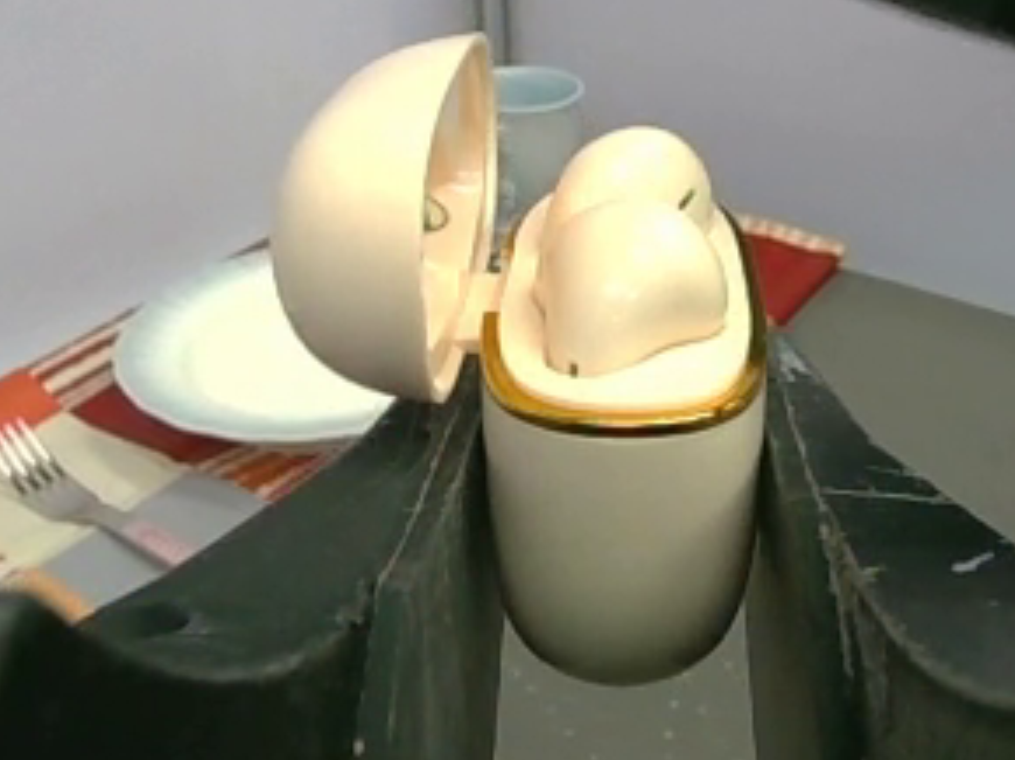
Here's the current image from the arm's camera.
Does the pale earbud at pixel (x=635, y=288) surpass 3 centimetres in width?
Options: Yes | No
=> No
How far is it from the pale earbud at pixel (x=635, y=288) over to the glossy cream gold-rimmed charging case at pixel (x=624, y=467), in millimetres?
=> 14 millimetres
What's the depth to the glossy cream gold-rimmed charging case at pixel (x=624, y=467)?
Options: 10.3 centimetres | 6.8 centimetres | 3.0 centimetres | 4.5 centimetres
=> 10.3 centimetres
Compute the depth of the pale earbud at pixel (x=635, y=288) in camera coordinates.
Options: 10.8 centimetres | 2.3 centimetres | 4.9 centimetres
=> 10.8 centimetres
